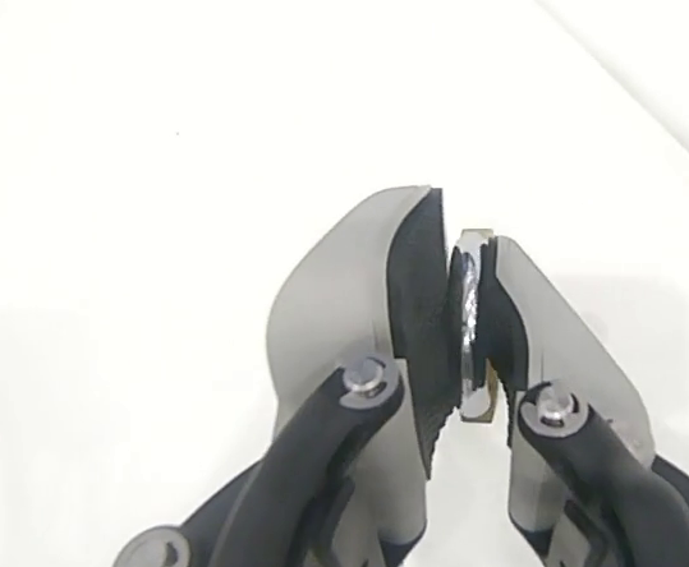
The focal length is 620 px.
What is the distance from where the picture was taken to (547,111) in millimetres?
160

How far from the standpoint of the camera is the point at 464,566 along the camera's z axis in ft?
0.54

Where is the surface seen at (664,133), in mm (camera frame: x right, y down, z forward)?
(85, -41, 150)

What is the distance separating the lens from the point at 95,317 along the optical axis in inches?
7.79

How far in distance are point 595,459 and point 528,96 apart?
11.7 cm

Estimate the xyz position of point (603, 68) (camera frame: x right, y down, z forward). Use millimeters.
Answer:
(70, -59, 156)

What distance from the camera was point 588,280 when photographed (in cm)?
15.5

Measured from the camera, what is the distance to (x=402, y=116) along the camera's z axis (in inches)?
6.79

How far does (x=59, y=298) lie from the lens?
7.94 inches

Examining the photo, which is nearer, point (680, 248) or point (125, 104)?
point (680, 248)

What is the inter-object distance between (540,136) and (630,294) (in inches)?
1.97

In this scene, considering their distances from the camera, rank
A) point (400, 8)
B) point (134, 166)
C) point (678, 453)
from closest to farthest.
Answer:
point (678, 453)
point (400, 8)
point (134, 166)

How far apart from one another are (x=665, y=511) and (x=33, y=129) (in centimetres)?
20.8

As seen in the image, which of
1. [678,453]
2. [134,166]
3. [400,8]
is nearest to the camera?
[678,453]

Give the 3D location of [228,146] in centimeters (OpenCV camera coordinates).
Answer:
(-3.4, -4.0, 18.8)

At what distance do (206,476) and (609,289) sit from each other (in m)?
0.12

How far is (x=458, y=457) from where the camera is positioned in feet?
0.54

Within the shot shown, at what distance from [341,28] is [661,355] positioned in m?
0.13

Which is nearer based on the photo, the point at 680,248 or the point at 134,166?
the point at 680,248

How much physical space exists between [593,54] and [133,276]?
0.15 meters

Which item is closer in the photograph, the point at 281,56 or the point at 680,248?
the point at 680,248

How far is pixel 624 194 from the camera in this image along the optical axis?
0.15m

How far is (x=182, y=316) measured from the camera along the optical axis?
190 mm
